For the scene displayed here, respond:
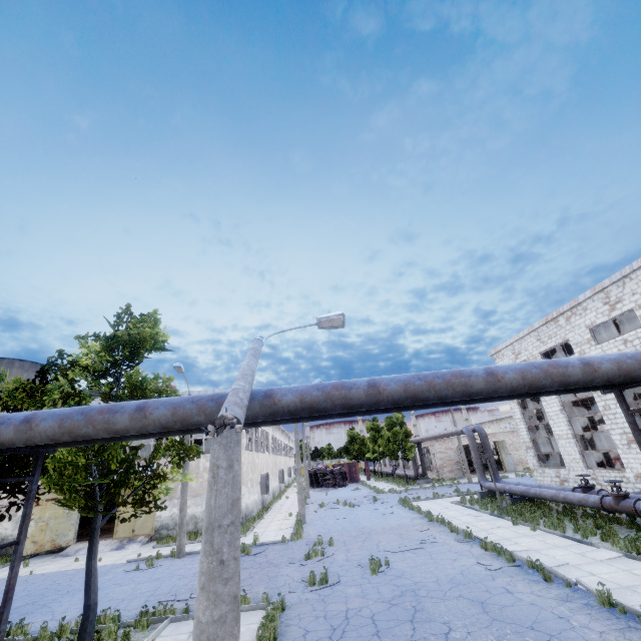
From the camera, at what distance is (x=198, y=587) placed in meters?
3.38

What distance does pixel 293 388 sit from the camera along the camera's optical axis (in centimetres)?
580

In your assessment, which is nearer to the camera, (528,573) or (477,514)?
(528,573)

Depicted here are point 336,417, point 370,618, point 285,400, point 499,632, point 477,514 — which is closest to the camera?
point 285,400

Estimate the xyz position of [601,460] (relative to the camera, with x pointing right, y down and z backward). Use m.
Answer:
(22.09, 10.99, -25.20)

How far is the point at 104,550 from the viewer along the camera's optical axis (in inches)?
843

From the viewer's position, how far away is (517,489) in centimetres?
1986

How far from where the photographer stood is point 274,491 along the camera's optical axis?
140 feet

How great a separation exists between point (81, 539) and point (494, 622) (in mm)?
29842

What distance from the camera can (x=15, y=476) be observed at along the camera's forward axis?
1035 cm

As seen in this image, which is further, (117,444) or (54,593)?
(54,593)

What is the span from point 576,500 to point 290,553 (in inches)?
553

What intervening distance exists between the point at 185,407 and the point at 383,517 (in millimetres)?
21629

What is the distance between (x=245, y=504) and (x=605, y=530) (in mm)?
21661

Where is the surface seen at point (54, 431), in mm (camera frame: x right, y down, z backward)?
(-4476, 1863, -5395)

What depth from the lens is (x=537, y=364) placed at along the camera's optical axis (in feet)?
19.9

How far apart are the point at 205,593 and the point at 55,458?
7.13 meters

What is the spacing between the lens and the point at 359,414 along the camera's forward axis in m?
6.65

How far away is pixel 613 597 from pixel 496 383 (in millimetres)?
7922

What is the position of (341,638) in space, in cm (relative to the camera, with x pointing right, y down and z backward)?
(51, 784, -790)

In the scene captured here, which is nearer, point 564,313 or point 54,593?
point 54,593

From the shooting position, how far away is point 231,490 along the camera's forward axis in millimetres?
3861

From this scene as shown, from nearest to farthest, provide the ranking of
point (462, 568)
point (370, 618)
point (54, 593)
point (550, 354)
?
point (370, 618) → point (462, 568) → point (54, 593) → point (550, 354)
